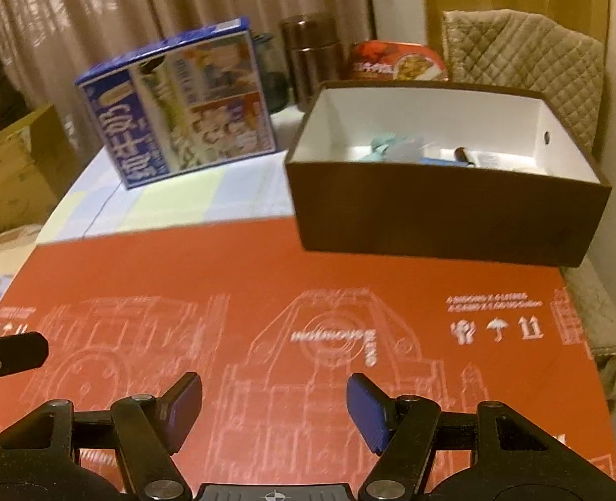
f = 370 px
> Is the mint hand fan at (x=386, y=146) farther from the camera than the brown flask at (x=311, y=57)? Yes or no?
No.
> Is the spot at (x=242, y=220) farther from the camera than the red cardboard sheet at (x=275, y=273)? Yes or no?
Yes.
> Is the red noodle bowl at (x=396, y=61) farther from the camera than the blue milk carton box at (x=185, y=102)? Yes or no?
Yes.
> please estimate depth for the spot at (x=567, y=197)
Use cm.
30.9cm.
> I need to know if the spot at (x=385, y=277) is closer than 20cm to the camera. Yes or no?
No.
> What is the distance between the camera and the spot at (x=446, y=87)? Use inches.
19.3in.
